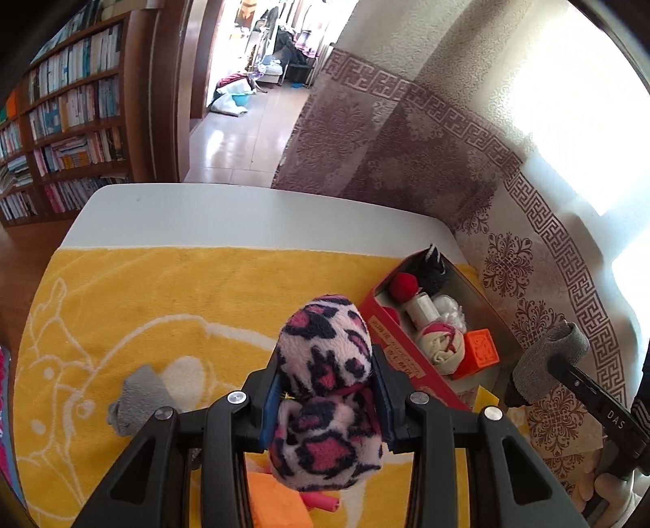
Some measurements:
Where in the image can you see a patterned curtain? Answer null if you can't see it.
column 406, row 162
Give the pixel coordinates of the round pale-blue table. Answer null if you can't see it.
null
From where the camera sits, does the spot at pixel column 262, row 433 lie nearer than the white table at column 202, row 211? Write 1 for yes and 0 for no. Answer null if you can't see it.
1
